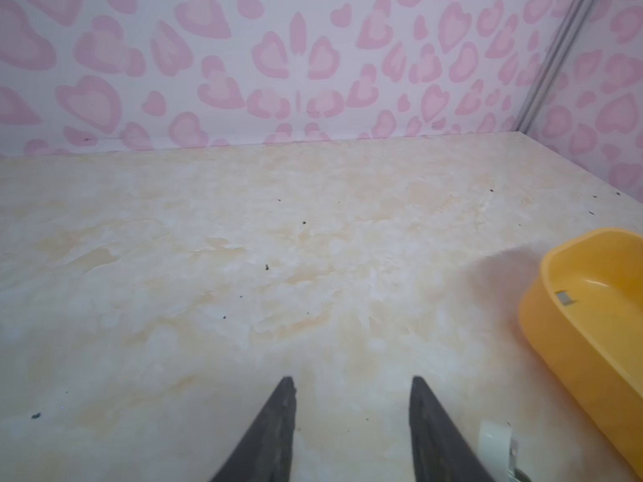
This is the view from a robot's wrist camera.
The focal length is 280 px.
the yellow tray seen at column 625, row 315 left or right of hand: Right.
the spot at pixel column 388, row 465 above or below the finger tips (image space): Below.
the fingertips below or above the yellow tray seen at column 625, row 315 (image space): Below.
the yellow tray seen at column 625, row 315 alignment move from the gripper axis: 310 mm to the right, 128 mm down.
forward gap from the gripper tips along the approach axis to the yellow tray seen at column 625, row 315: 174 mm.
